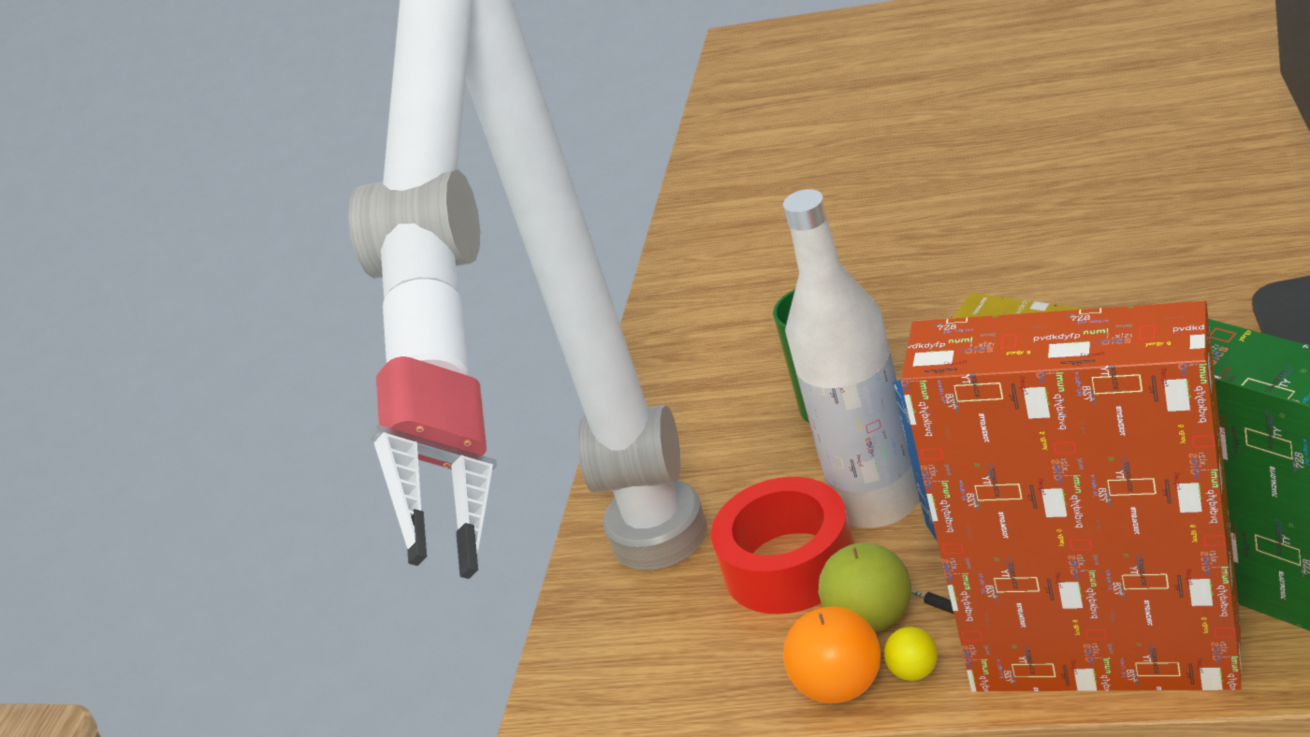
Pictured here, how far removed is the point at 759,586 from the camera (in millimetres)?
1512

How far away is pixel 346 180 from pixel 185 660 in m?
1.475

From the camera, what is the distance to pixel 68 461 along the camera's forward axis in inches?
144.15

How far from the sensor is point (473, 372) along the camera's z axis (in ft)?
11.647

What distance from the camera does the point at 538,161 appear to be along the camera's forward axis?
4.545 feet

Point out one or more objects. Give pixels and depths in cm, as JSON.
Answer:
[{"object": "box", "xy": [1079, 497], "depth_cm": 126.8}]

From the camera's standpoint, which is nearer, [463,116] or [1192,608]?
[1192,608]

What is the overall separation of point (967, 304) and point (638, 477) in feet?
1.297

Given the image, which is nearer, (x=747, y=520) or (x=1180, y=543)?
(x=1180, y=543)

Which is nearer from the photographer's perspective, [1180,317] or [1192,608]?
[1180,317]

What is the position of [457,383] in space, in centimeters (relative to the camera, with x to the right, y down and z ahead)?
(-12.5, 1.0, 120.5)

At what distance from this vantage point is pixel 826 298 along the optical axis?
57.47 inches

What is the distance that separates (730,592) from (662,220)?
23.52 inches

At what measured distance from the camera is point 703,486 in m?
1.675

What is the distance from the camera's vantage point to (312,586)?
317.4 cm

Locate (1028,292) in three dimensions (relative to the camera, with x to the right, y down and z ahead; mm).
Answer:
(347, -71, 1777)

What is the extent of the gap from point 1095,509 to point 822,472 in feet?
1.330

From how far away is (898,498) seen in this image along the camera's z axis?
5.136 feet
